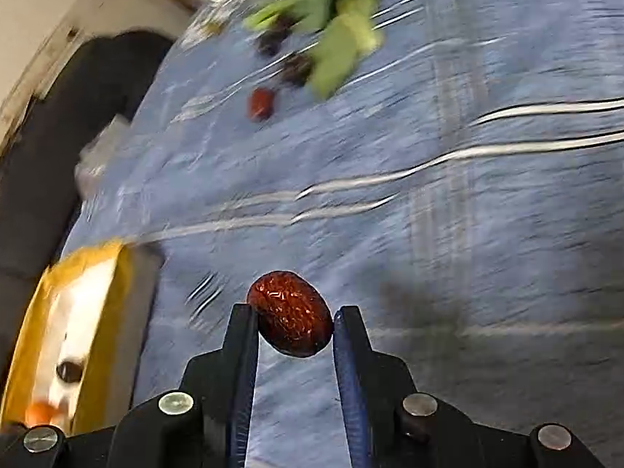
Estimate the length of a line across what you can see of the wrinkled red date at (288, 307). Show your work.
Real span ~ 2.8 cm
Edges: (273, 272), (310, 356)
Span in the image = sqrt((310 - 273)**2 + (356 - 272)**2) = 92 px
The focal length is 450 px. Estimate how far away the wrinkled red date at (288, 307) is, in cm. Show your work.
Distance from the camera = focal length * real span / span in the image = 450 * 2.8 / 92 = 13.7 cm
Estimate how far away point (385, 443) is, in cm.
7.1
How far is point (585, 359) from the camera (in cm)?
10.9
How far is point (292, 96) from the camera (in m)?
0.32
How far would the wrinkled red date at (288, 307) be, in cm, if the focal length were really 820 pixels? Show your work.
Distance from the camera = focal length * real span / span in the image = 820 * 2.8 / 92 = 25.0 cm
